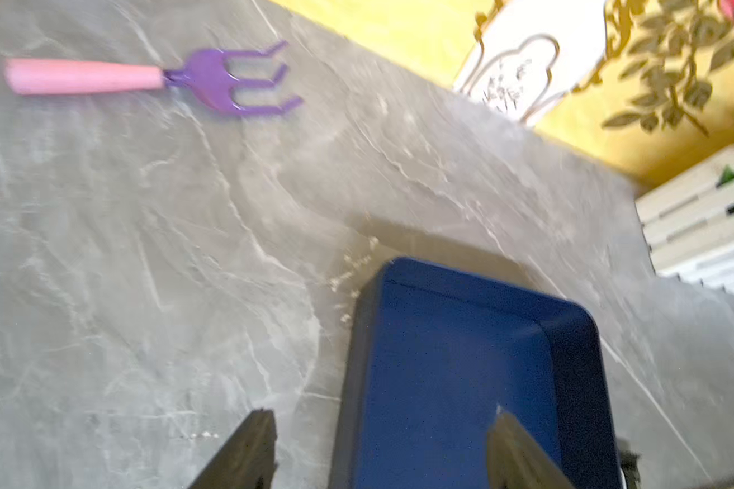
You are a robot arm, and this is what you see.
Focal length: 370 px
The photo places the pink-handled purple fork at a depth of 317 millimetres.
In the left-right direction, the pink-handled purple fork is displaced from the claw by 190 millimetres left.
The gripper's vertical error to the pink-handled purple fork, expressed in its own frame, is 48 millimetres up.
